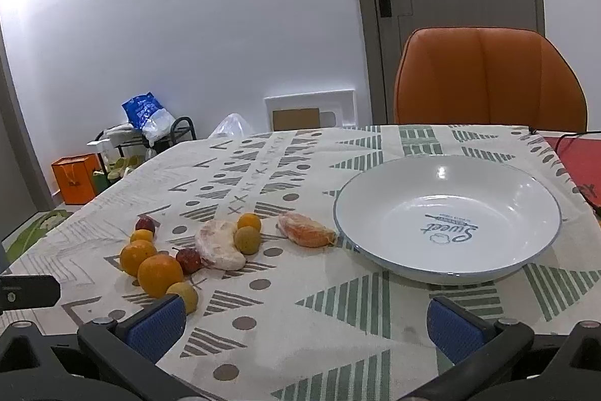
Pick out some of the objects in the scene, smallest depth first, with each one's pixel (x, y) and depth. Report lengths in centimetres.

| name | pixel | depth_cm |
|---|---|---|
| small yellow-brown fruit | [188, 294] | 28.6 |
| orange fruit | [155, 274] | 30.0 |
| orange fruit | [132, 256] | 33.3 |
| dark red fruit | [189, 259] | 33.6 |
| white plate | [449, 219] | 34.6 |
| peeled pomelo piece | [304, 231] | 34.7 |
| small yellow-brown fruit | [247, 239] | 35.2 |
| peeled pomelo piece | [215, 241] | 35.8 |
| orange fruit | [250, 220] | 37.8 |
| dark red fruit | [145, 222] | 40.7 |
| orange leather chair | [470, 75] | 77.2 |
| white plastic bag | [234, 125] | 180.2 |
| blue plastic bag | [138, 109] | 187.6 |
| white plastic bag | [159, 124] | 191.3 |

